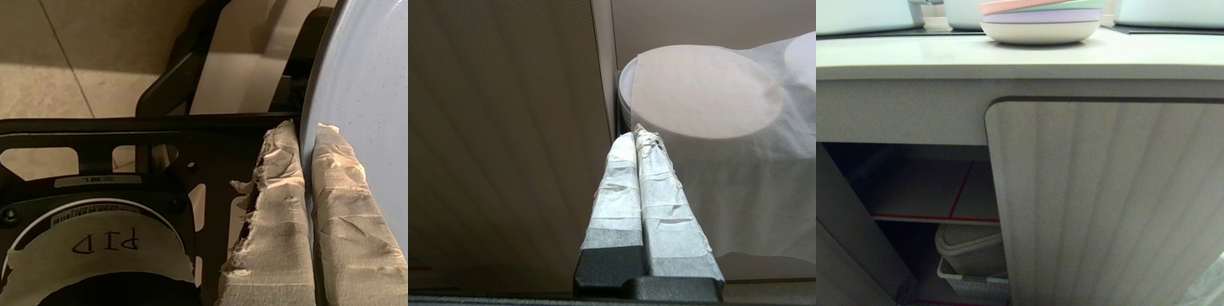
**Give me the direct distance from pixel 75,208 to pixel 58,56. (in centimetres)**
47.0

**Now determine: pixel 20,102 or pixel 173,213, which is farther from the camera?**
pixel 20,102

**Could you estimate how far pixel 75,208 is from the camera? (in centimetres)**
21.0

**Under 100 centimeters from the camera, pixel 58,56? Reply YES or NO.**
YES

